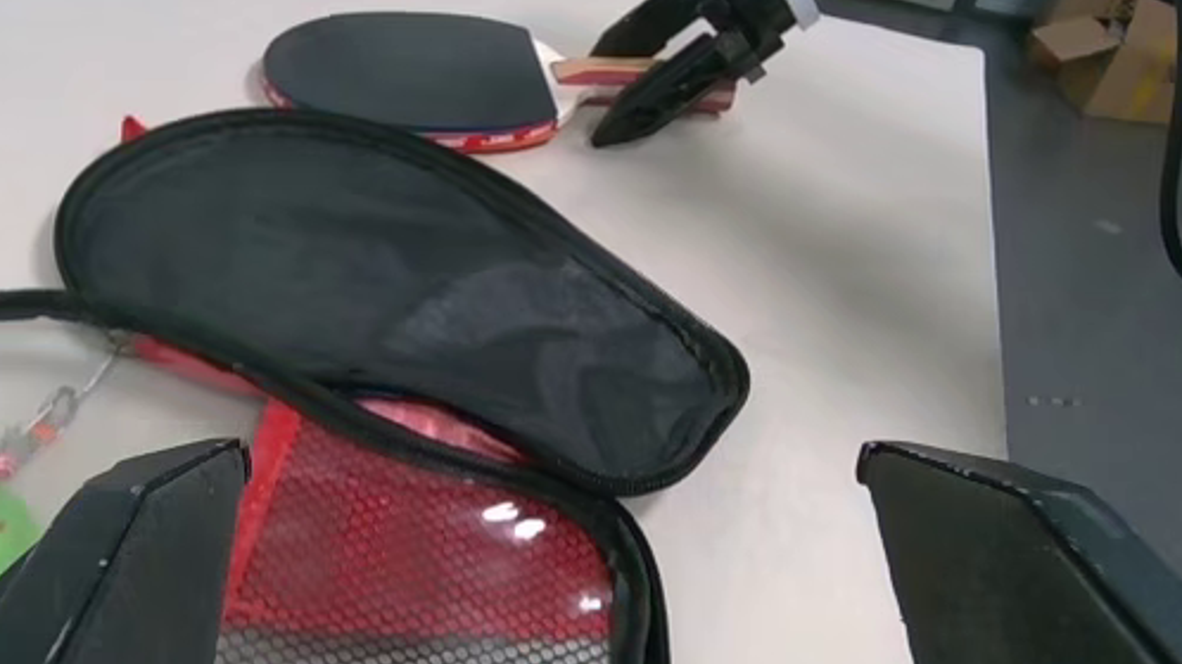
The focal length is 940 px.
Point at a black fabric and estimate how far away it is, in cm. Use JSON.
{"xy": [399, 67], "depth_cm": 49.7}
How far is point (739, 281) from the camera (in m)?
0.385
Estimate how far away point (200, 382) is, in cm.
30.3
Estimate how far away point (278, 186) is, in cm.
38.9
